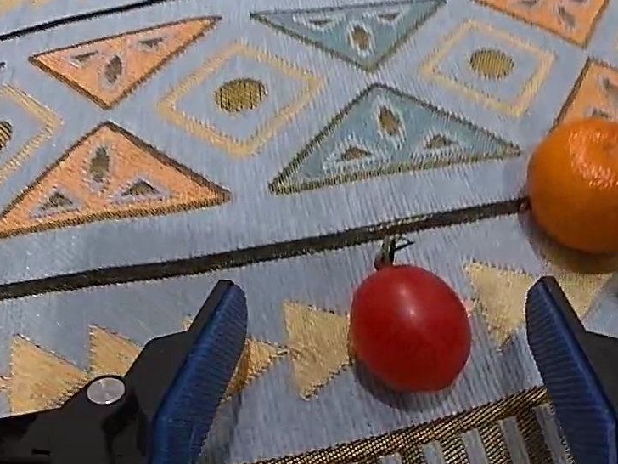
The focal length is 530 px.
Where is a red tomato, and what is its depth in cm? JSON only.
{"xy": [409, 324], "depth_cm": 11.1}
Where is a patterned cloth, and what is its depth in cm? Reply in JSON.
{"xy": [23, 144], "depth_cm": 15.6}
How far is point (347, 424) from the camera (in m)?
0.12
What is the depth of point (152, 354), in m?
0.09
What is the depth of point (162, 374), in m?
0.08
